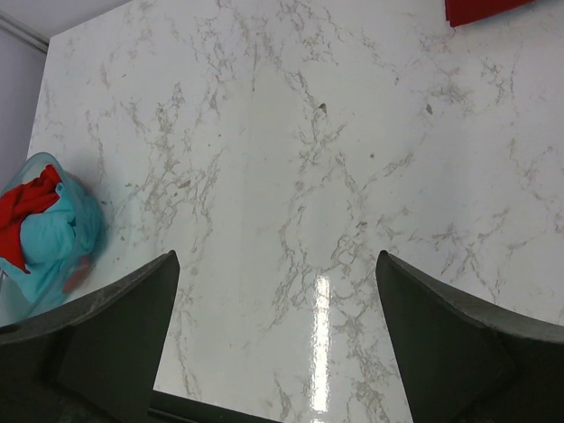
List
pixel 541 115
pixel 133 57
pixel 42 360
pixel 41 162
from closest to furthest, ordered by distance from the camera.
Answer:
pixel 42 360 < pixel 541 115 < pixel 41 162 < pixel 133 57

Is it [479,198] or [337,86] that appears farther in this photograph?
[337,86]

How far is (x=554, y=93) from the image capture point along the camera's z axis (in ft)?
1.127

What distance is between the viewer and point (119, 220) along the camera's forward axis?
59.3 centimetres

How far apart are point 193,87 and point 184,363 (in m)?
0.422

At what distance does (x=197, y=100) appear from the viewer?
56.6 centimetres

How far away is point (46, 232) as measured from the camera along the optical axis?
1.789 feet

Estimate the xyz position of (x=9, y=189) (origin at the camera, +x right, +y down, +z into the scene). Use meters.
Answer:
(-0.488, -0.039, 0.623)

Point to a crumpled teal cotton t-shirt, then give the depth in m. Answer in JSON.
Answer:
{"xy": [58, 239], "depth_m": 0.543}

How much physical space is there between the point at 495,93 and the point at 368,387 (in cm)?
33.7

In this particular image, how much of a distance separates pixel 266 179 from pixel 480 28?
0.302 meters

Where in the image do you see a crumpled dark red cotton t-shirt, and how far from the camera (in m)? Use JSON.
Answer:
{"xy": [21, 211], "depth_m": 0.568}

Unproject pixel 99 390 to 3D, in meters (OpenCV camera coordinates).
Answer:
(-0.045, 0.044, 0.085)

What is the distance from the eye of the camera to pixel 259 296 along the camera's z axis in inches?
17.59

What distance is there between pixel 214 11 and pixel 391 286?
606 mm

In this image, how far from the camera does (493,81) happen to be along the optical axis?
0.371 m

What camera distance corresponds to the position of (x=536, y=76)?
0.354 meters

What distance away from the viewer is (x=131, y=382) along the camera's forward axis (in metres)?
0.102

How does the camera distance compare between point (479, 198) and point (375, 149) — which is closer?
point (479, 198)
